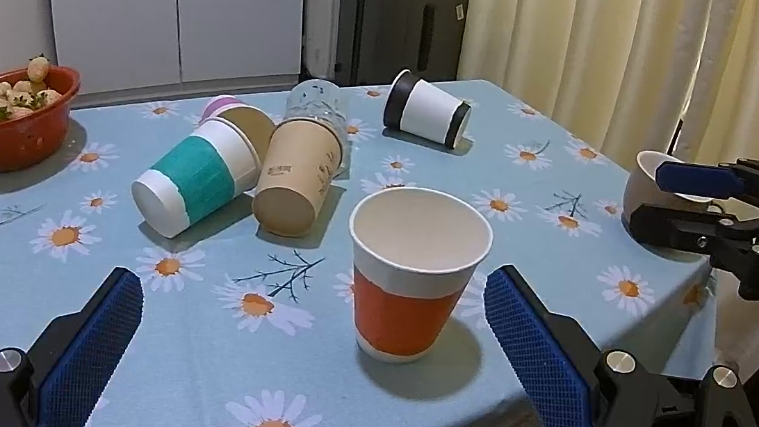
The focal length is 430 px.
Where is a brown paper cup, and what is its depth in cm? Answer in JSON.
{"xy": [304, 153], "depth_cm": 34.6}
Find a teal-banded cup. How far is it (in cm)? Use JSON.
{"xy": [215, 165], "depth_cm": 33.0}
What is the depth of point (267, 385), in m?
0.221
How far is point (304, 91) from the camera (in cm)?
44.2
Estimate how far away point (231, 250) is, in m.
0.324
